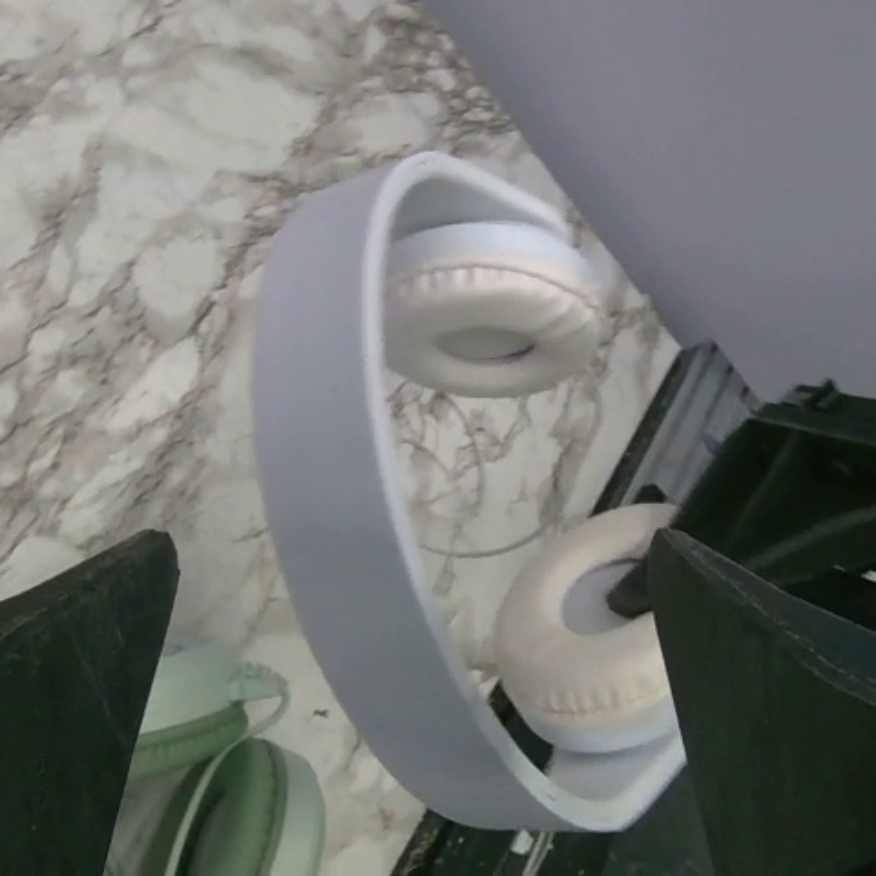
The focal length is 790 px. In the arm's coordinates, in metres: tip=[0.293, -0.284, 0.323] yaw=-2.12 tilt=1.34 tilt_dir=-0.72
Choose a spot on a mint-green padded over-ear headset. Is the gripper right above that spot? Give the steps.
Mint-green padded over-ear headset: pixel (239, 829)
Where the gripper would land: (402, 550)
Gap right in the picture ≈ 0.064 m (as if seen from straight overhead; perspective puts the point's pixel left of the landing spot)
Gap up in the picture ≈ -0.056 m
Picture right, in the arm's axes = (cos(yaw), sin(yaw)) = (cos(-2.12), sin(-2.12)) = (-0.522, -0.853)
Picture up, in the arm's axes = (-sin(yaw), cos(yaw)) = (0.853, -0.522)
Move = gap right × picture right + gap up × picture up = 0.064 × (-0.522, -0.853) + (-0.056) × (0.853, -0.522) = (-0.081, -0.025) m
Target = tip + move = (0.293, -0.284) + (-0.081, -0.025) = (0.212, -0.309) m
Length of the move = √((-0.081)² + (-0.025)²) = 0.085 m
Lined up (within 0.02 m)? 0.085 ≥ 0.02, so no
